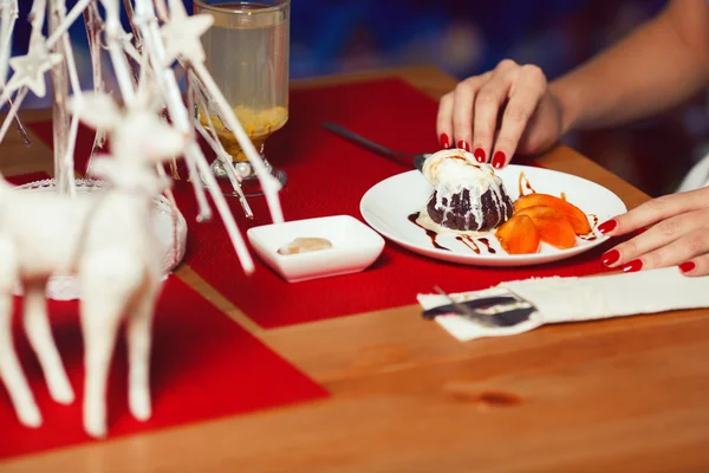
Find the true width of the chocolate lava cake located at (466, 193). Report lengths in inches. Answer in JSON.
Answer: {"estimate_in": 2.7}
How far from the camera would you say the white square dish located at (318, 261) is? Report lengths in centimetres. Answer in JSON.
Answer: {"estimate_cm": 130.1}
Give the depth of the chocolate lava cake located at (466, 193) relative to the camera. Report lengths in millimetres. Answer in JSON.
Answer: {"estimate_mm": 1396}
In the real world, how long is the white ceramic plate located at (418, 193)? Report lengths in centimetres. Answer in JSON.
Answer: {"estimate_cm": 23.8}
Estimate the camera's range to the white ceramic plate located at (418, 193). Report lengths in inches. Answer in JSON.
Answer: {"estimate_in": 58.2}
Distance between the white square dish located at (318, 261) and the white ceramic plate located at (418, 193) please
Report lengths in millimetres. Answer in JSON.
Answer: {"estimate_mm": 208}
